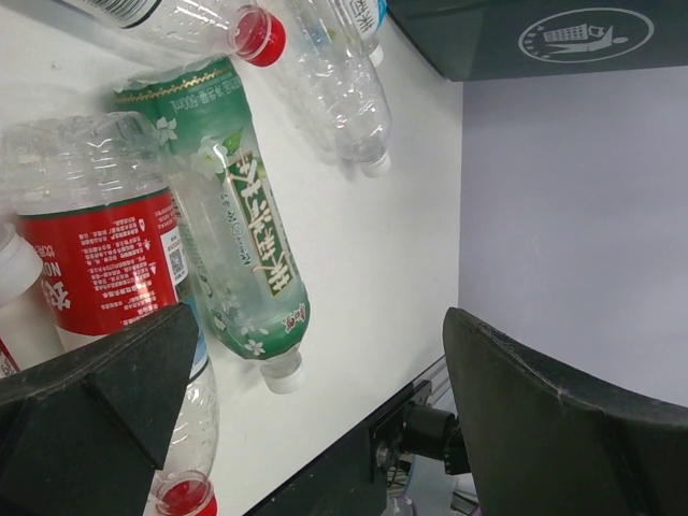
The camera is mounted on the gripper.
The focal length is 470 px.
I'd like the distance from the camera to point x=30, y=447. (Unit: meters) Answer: 0.068 m.
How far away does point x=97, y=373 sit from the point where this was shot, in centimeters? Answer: About 8.8 cm from the camera.
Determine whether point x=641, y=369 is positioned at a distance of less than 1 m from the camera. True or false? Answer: True.
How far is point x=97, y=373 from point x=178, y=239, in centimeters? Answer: Looks like 13.7 cm.
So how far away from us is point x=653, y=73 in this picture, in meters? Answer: It's about 0.707 m away.
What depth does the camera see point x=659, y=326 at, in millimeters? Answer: Looks like 741 mm.
